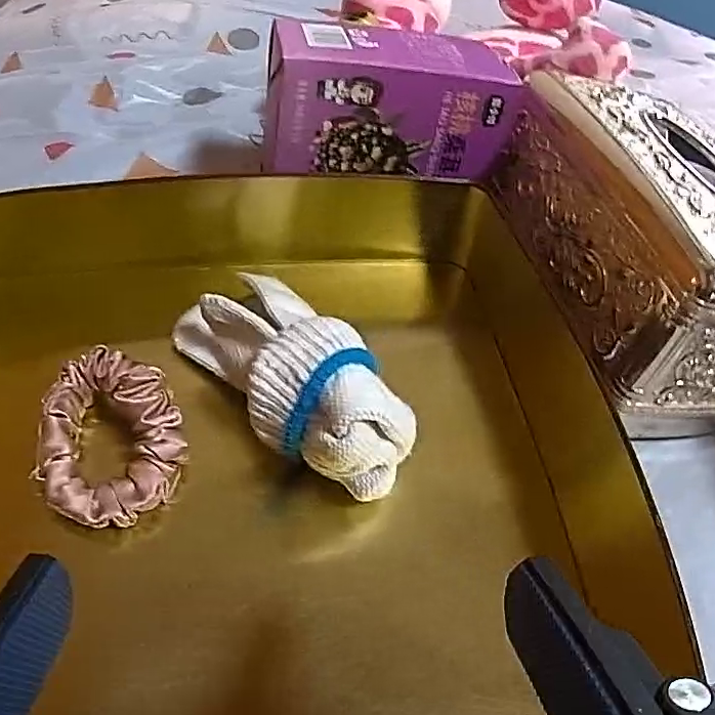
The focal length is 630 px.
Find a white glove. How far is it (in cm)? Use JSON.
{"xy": [318, 400], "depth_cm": 20.4}
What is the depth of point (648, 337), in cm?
21.3
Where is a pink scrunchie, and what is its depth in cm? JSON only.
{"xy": [107, 377], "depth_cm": 23.1}
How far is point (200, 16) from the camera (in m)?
0.537
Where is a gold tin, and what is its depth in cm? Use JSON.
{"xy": [687, 285], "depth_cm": 19.1}
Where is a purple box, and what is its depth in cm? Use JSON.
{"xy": [356, 95], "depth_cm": 26.6}
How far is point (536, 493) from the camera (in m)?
0.236
